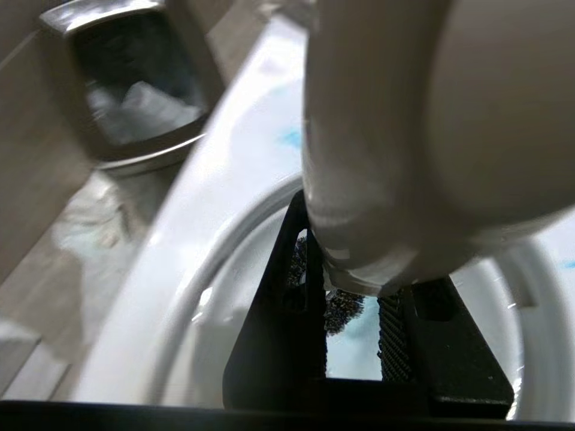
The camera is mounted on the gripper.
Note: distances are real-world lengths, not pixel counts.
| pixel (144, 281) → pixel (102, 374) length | 6.0 centimeters |
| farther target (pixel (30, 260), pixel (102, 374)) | pixel (30, 260) |
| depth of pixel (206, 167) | 28.4 centimeters |
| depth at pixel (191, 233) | 27.1 centimeters |
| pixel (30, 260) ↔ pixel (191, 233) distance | 54.7 centimeters |
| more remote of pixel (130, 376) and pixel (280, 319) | pixel (130, 376) |
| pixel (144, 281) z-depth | 26.0 centimeters |
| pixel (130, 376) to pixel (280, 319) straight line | 20.4 centimeters |
